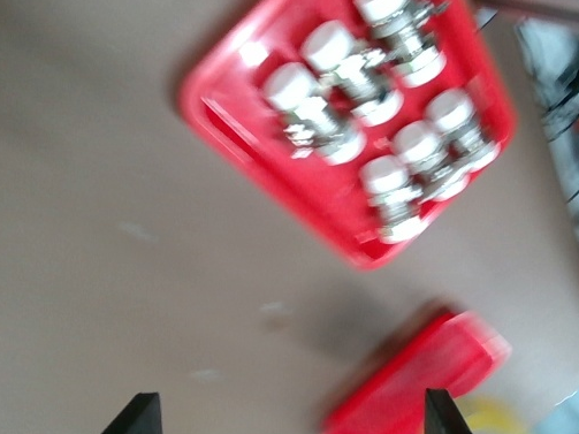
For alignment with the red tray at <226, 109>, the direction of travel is left.
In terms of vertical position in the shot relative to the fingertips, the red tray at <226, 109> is further up.
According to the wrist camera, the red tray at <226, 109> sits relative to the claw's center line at 0.15 m up.
